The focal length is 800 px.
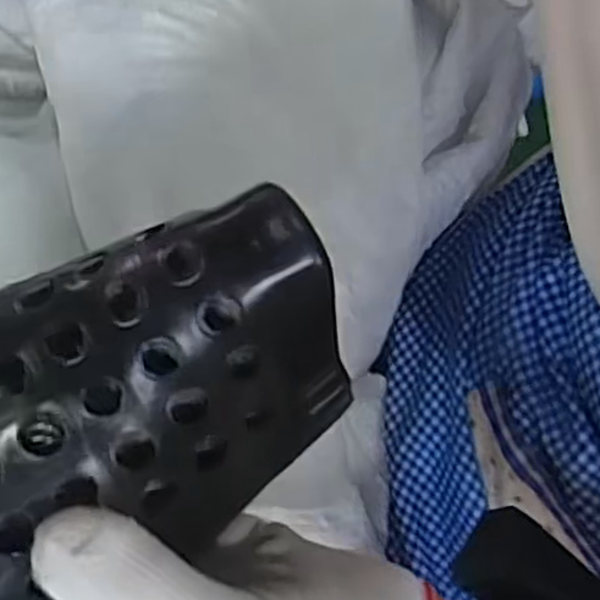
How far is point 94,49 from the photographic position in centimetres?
29.6

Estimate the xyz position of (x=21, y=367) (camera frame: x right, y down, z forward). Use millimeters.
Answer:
(-65, 16, 185)

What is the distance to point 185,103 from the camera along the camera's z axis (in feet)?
0.98

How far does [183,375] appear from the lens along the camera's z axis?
0.19 metres

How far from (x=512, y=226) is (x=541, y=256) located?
3.5 cm

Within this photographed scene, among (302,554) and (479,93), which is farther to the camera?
(479,93)

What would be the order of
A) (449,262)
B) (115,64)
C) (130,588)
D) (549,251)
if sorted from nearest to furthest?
(130,588) < (115,64) < (549,251) < (449,262)

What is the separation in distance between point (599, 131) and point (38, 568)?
21.7 cm

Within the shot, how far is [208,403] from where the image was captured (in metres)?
0.20

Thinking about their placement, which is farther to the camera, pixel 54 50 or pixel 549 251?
pixel 549 251

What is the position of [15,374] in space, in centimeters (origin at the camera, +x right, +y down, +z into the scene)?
(-6.6, 1.7, 18.4)

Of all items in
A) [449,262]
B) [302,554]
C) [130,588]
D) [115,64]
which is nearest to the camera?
[130,588]

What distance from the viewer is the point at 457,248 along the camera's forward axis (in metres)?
0.45

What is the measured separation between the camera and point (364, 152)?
1.129ft

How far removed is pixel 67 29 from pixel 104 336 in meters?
0.16

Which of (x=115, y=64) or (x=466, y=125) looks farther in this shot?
(x=466, y=125)

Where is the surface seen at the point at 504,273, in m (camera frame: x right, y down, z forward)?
(0.100, -0.013, 0.398)

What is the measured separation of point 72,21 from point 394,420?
0.25m

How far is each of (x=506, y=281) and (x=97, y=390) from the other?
0.26 m

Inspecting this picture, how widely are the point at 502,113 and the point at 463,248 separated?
0.08m

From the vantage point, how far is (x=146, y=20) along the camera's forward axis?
0.964 feet

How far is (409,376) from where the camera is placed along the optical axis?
430 mm

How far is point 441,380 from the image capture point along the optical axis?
41.2 cm
